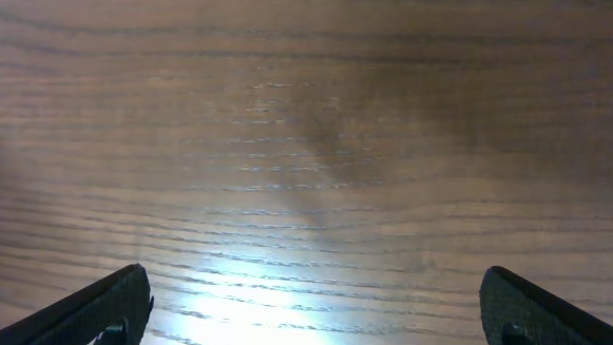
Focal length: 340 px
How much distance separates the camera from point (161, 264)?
18.2 cm
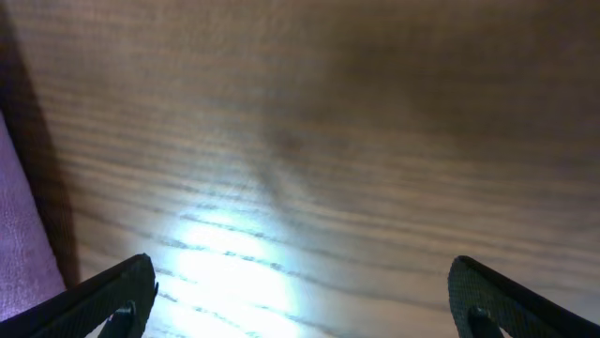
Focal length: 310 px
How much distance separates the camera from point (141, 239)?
16.7 cm
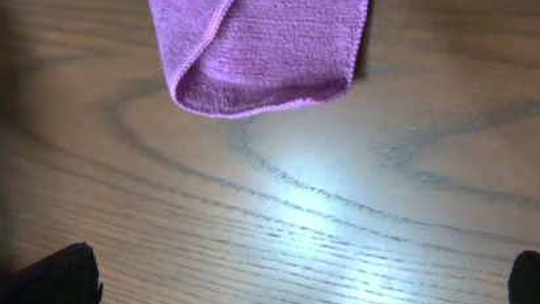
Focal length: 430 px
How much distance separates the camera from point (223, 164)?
26.5 cm
